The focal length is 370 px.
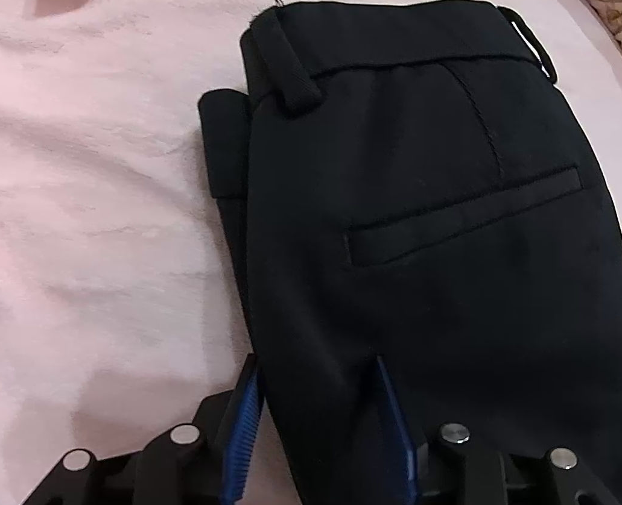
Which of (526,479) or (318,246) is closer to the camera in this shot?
(526,479)

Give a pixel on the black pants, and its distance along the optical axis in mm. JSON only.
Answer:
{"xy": [441, 242], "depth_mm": 126}

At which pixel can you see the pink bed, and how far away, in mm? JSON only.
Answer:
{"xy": [19, 212], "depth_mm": 139}

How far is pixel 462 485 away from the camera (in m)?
0.058

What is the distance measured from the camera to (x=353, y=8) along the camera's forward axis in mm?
146

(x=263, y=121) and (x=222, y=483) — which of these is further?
(x=263, y=121)

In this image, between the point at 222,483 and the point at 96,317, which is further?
the point at 96,317

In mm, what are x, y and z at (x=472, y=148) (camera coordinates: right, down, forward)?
(63, -42, 132)

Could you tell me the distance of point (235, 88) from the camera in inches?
6.87

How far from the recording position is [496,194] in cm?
13.0

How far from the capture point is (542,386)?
0.436 ft

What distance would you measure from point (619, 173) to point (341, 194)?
30.9cm

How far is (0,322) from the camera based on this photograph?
12.9 centimetres

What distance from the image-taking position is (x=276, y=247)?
12.2 centimetres

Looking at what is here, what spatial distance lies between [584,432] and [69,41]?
0.357 meters

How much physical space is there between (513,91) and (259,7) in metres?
0.151

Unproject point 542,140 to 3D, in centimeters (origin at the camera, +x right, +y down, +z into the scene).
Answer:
(10.3, -5.2, 13.8)

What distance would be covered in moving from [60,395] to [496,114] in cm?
23.1

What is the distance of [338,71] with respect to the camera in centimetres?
13.0
